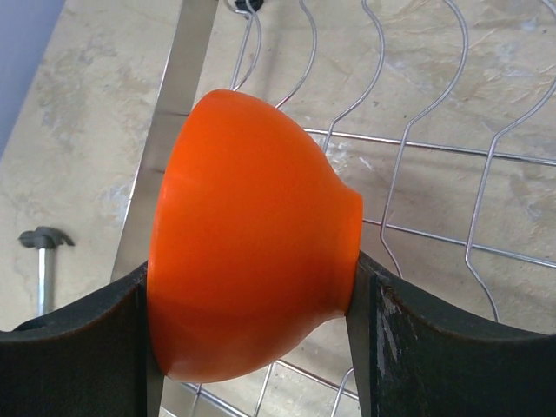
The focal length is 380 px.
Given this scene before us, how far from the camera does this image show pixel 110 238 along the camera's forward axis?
331 millimetres

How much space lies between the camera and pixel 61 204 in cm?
36.9

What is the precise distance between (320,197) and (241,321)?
0.141ft

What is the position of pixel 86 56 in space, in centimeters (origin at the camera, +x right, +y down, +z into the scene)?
(-19.9, -15.8, 38.5)

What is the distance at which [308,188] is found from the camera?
4.47 inches

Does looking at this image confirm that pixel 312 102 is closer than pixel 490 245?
No

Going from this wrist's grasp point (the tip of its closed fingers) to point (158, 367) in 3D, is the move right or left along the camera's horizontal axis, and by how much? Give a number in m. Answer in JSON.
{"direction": "left", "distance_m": 0.028}

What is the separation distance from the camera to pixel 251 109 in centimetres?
11.9

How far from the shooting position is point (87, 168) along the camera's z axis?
1.177ft

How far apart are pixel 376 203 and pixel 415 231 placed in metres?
0.03

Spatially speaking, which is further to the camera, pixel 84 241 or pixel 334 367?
pixel 84 241

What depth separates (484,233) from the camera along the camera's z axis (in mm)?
206

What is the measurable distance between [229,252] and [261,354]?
0.114 feet

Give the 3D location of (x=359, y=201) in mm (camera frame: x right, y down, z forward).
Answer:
(27, -2, 129)

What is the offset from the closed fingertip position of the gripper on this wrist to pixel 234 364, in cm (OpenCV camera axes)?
(-0.6, 2.8, -3.9)

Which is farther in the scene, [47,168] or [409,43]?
[47,168]

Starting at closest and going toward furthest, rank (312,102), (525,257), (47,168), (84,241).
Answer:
(525,257), (312,102), (84,241), (47,168)

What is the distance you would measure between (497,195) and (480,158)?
0.02 meters

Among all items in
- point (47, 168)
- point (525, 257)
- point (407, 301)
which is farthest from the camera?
point (47, 168)

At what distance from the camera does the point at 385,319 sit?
9.5 cm

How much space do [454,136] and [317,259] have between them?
150 millimetres

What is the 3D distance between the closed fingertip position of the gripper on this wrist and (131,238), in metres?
0.11

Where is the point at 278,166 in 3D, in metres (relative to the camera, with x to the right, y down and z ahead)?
(0.000, -0.012, 0.110)

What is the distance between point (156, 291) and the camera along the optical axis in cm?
9.8

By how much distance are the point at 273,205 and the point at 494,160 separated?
15.9 centimetres

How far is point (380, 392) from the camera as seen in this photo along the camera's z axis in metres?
0.10

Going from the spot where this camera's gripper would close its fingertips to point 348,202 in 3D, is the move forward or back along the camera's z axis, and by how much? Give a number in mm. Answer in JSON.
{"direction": "back", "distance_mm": 25}
